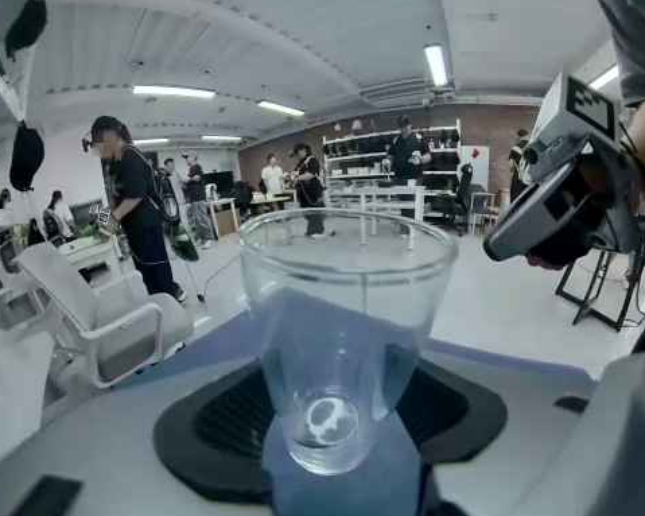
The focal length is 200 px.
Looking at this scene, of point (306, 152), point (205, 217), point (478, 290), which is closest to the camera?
point (478, 290)

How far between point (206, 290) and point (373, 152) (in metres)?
3.765

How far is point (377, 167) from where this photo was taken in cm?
376.7

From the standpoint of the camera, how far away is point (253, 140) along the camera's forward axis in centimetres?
488.9

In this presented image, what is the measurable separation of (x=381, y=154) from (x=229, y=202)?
3.269m

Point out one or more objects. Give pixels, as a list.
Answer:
- glass [346, 333]

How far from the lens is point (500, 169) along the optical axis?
259.0 cm

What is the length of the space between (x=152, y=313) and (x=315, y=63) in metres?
3.474

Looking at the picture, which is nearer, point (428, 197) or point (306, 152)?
point (306, 152)

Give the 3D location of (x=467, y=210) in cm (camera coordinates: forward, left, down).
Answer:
(275.8, -233.9, -74.6)

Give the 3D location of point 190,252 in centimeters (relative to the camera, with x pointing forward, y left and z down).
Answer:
(131.1, 94.8, -3.2)

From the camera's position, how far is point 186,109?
3041 mm

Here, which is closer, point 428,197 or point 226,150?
point 428,197

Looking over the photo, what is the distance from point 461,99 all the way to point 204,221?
16.993ft

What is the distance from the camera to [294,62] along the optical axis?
2255 millimetres

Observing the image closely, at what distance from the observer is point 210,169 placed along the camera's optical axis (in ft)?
15.471

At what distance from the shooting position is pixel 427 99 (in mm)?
2840

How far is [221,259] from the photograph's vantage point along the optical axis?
104.50 inches
